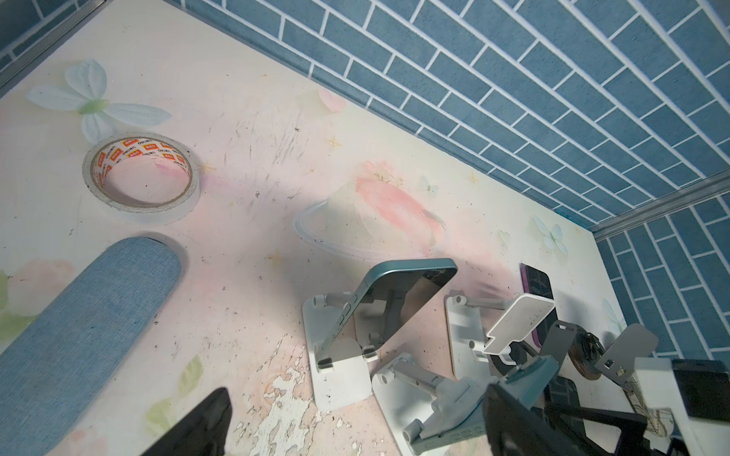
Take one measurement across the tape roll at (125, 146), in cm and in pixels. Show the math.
Physical span ≈ 9.6 cm
Edge pixels: (141, 132), (141, 224)
Apparent span = 224 − 132 = 92 px
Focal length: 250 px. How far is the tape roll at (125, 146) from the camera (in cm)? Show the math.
Depth = focal length × physical span / apparent span = 250 × 9.6 / 92 = 26.1 cm
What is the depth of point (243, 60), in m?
0.41
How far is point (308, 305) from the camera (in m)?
0.29
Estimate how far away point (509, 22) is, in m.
0.40
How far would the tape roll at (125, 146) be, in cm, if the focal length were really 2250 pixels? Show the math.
Depth = focal length × physical span / apparent span = 2250 × 9.6 / 92 = 234.8 cm
